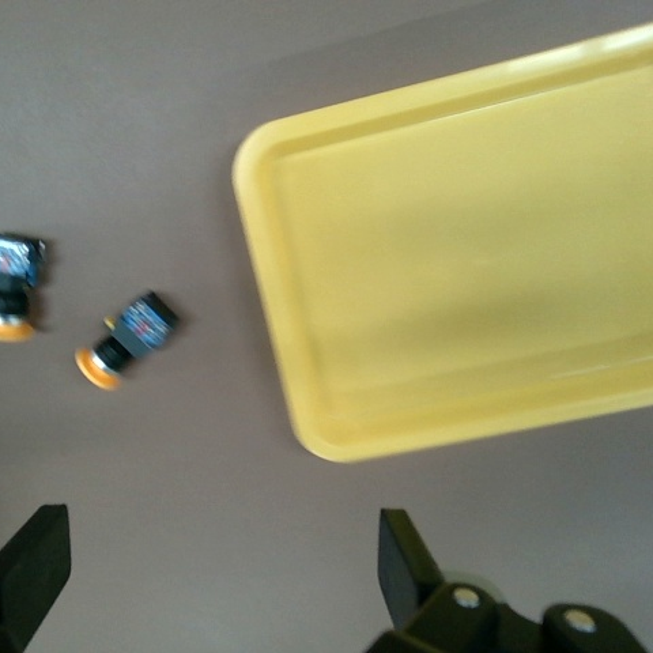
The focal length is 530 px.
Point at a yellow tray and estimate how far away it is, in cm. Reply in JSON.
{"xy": [471, 238], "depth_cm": 39.2}
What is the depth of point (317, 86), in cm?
36.4
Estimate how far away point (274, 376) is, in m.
0.434
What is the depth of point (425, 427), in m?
0.420
